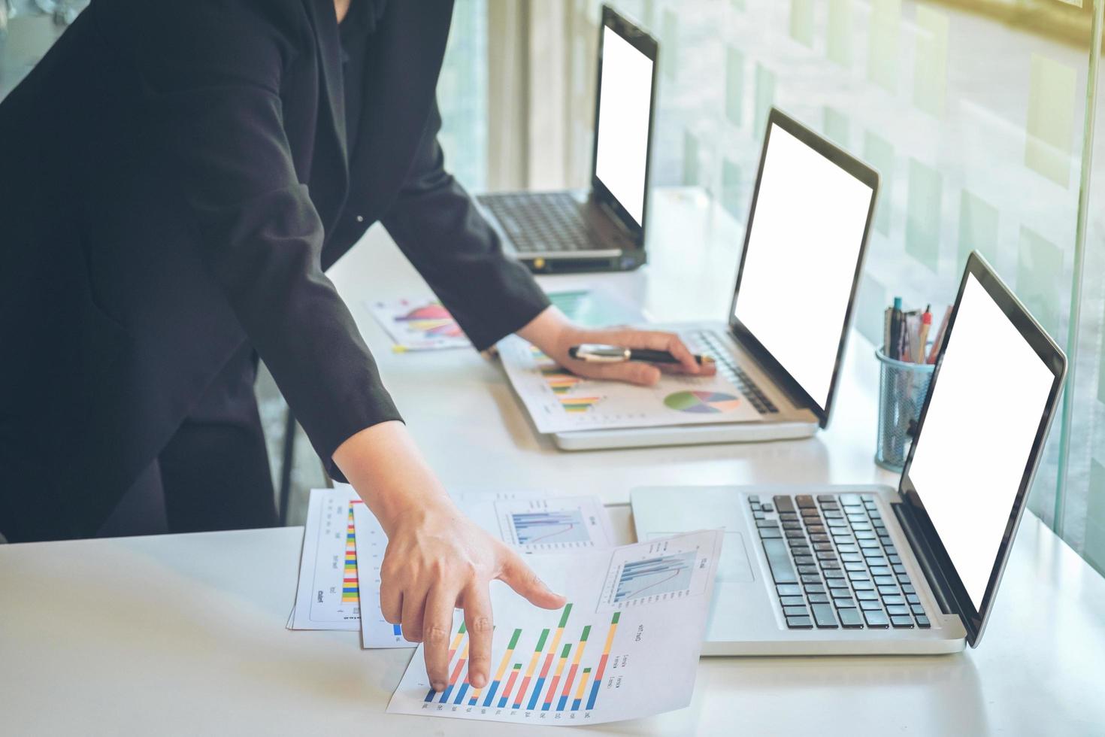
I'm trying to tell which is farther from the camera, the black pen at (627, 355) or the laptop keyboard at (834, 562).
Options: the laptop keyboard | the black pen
the black pen
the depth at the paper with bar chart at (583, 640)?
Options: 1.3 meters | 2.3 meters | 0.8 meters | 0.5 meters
1.3 meters
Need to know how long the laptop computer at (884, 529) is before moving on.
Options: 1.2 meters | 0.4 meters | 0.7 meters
0.4 meters
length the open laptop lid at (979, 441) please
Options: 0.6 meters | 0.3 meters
0.3 meters
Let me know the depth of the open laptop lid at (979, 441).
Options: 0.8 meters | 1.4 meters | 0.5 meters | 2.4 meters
1.4 meters
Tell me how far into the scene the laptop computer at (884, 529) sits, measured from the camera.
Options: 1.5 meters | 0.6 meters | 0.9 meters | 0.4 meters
1.5 meters
